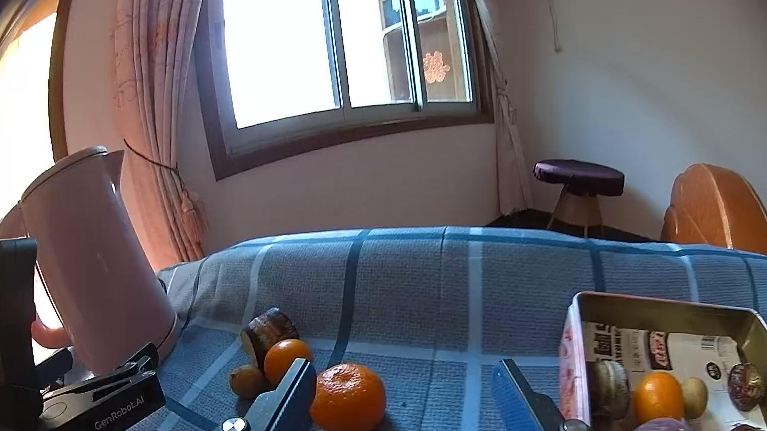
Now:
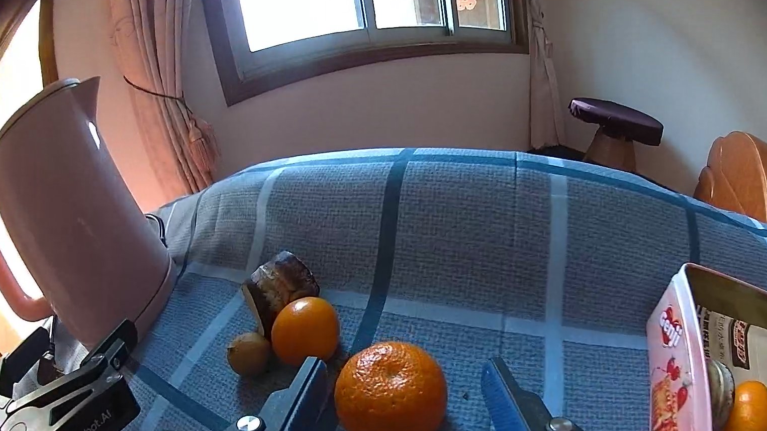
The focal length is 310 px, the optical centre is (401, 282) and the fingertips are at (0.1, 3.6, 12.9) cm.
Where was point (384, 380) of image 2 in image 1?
[340, 384]
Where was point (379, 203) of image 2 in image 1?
[342, 273]
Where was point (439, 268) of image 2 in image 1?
[386, 319]
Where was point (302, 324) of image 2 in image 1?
[286, 356]
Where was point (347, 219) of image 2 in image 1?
[319, 285]
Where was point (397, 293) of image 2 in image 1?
[356, 338]
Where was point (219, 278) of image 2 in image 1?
[220, 329]
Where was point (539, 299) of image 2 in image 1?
[463, 336]
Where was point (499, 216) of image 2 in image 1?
[429, 277]
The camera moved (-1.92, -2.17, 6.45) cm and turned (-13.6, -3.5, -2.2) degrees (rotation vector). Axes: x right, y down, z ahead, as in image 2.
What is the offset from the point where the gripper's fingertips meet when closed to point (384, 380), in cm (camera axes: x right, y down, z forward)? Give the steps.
Match in image 1: (340, 384)
Lens distortion: small
Corrected for the turn = (340, 384) rotated by (13.6, 3.5, 2.2) degrees = (360, 305)
Shift in y = 305 - 380 = -75 px
Pixels from centre = 305 - 282 = 23 px
Depth = (focal length * move down - pixels from centre * move ahead) / shift = (310 * (-2.17) - 23 * 6.45) / (-75) = (-672.7 - 148.35) / (-75) = -821.05 / (-75) = 10.9 cm
Right of the camera ~ -0.6 cm
Down from the camera ~ 3.6 cm
From the fingertips = (right, down, depth) - fingertips = (-0.6, 3.6, 10.9) - (0.1, 3.6, 12.9) = (-0.7, 0.0, -2.0) cm
Between the fingers? yes
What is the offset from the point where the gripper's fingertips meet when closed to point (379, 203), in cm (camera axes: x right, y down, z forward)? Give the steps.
Match in image 1: (342, 273)
Lens distortion: small
Corrected for the turn = (342, 273) rotated by (13.6, 3.5, 2.2) degrees = (362, 196)
Shift in x = 362 - 379 = -17 px
Pixels from centre = 362 - 401 = -39 px
Depth = (focal length * move right - pixels from centre * move ahead) / shift = (310 * (-1.92) - (-39) * 6.45) / (-17) = (-595.2 - (-251.55)) / (-17) = -343.65 / (-17) = 20.2 cm
Right of the camera ~ -1.5 cm
Down from the camera ~ -5.3 cm
From the fingertips = (right, down, depth) - fingertips = (-1.5, -5.3, 20.2) - (0.1, 3.6, 12.9) = (-1.6, -8.9, 7.3) cm
Between the fingers? no
